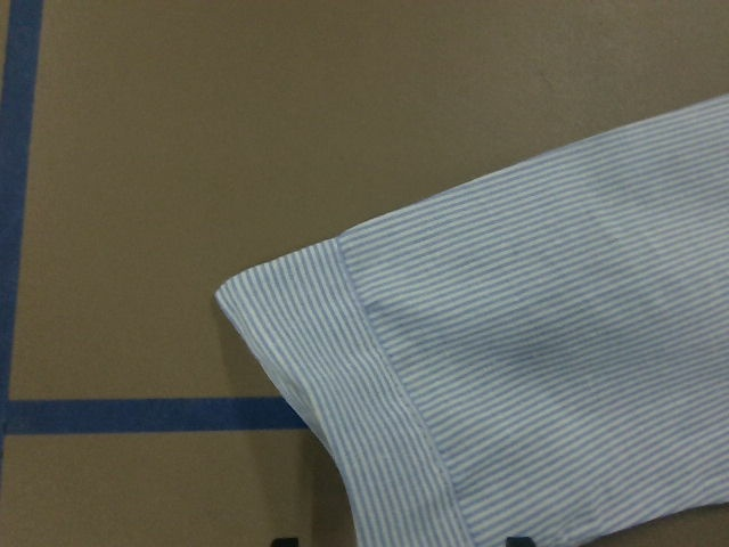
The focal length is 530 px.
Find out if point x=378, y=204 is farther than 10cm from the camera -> Yes
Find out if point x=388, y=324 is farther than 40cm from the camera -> No
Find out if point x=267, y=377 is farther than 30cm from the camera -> No
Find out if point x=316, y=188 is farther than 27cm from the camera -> No
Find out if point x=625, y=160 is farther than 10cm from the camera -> Yes
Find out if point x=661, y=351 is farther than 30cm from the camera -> No
